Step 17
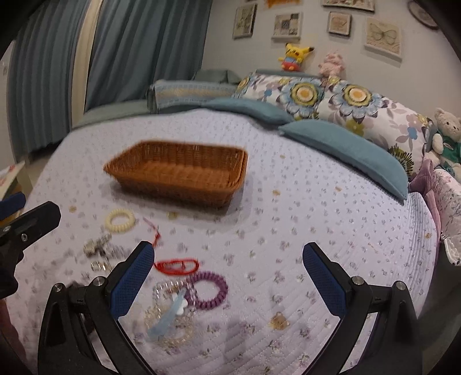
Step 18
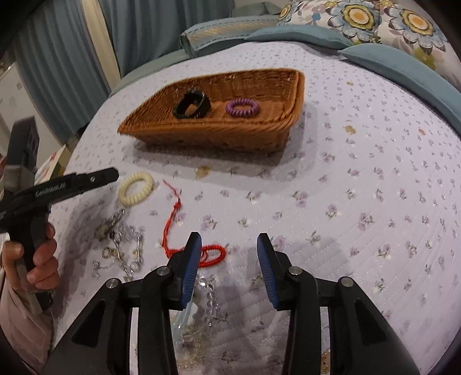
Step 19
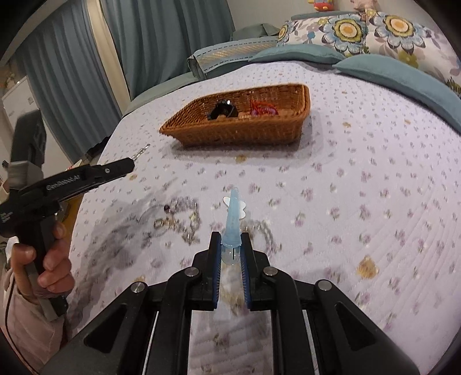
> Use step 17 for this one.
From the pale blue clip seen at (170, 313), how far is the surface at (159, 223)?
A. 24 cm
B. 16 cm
B
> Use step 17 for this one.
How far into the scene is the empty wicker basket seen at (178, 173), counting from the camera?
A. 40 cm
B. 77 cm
A
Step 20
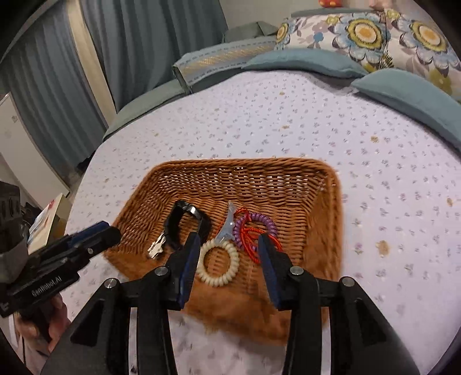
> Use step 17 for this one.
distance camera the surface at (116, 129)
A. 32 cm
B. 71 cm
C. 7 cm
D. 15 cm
B
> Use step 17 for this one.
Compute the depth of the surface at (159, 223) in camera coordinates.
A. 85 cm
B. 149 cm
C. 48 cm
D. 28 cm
D
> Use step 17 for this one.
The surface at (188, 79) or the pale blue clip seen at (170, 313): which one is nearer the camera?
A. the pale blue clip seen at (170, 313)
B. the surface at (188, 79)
A
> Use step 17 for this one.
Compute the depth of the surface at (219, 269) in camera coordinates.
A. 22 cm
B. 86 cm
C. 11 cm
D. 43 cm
A
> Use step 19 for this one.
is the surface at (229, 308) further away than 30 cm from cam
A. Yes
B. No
B
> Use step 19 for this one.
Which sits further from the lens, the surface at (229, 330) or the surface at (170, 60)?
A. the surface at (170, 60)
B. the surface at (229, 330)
A
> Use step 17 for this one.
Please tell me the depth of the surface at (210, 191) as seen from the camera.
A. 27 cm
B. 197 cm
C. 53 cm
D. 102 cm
A
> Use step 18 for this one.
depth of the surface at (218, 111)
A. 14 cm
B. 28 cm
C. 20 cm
B
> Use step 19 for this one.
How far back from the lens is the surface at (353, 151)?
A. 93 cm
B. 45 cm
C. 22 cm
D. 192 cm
C
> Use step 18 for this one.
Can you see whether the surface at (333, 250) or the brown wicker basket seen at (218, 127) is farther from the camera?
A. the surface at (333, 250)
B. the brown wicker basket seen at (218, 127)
B
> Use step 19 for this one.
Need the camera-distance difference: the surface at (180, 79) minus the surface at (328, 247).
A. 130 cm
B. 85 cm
A
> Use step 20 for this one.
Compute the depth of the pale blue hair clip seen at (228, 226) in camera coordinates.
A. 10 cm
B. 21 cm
B
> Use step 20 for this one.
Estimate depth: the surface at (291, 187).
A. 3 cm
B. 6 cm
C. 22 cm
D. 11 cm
C
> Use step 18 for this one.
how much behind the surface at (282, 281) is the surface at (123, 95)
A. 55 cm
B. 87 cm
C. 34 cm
A
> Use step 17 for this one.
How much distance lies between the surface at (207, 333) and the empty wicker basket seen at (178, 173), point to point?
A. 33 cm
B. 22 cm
A
